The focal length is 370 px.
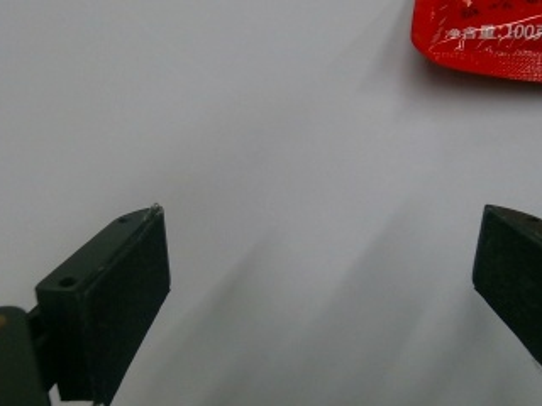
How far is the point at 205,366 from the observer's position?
0.116 meters

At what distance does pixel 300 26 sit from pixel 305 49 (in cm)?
1.8

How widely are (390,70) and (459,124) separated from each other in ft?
0.133

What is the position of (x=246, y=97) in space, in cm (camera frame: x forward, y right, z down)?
(16.8, -1.1, -4.8)

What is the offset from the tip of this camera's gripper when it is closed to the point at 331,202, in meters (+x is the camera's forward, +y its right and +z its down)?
(0.024, 0.010, -0.008)

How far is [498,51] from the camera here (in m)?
0.138

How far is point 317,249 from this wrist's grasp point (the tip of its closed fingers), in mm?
19

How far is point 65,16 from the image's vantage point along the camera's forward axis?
218 millimetres

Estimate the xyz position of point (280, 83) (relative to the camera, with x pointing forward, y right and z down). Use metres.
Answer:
(0.169, 0.004, -0.055)

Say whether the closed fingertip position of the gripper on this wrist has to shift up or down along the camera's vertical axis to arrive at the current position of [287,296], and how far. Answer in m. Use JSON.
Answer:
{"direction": "down", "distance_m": 0.024}

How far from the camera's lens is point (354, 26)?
181 millimetres

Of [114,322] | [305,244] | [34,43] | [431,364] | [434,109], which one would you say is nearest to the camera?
[114,322]

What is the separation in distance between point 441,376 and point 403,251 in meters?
0.039

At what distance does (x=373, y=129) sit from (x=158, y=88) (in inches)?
4.07

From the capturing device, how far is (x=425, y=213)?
0.129m

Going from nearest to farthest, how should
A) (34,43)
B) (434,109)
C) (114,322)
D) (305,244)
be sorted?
(114,322) → (305,244) → (434,109) → (34,43)

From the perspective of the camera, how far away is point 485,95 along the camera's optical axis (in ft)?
0.493

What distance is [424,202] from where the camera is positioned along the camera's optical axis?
0.432 ft

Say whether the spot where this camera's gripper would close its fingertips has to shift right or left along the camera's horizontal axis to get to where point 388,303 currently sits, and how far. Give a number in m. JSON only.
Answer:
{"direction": "right", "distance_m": 0.025}

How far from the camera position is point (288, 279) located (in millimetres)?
125

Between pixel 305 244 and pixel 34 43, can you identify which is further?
pixel 34 43

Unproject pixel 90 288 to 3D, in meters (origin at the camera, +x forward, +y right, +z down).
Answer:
(0.064, -0.031, 0.015)

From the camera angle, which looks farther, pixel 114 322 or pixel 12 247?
pixel 12 247

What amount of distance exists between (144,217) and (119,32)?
15.9 centimetres

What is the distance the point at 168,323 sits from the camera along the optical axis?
0.124 meters
